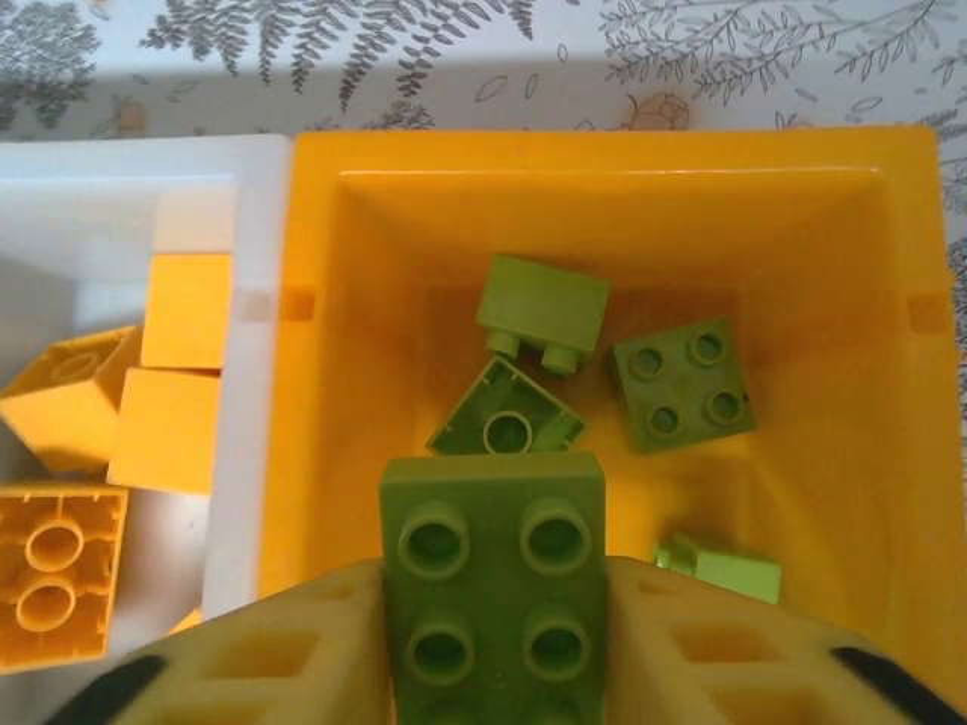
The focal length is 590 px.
Q: Which way, left or right in the camera view, would the orange-yellow brick at (58,407) need to slide to close the horizontal gap with the light green lego at (546,308)?
A: right
Q: Would a gripper entering from the left border of the photo reach the orange bin at (797,234) sooner than one entering from the right border?
A: no
Q: Nudging the orange bin at (797,234) so it sits nearer the image's vertical centre line means moving it which way, left or right?
A: left
